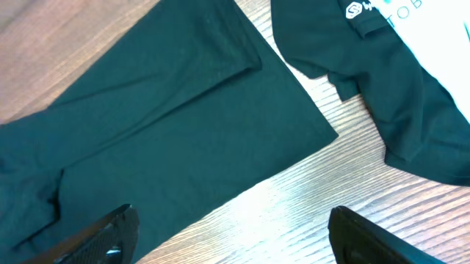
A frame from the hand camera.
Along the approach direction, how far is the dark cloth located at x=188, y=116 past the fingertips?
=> 0.263 meters
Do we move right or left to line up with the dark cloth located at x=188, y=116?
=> left
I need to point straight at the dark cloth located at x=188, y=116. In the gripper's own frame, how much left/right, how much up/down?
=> left by 0.069 meters, down by 0.058 meters
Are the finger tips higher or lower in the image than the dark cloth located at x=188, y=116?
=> lower
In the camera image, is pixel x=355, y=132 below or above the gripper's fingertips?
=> above
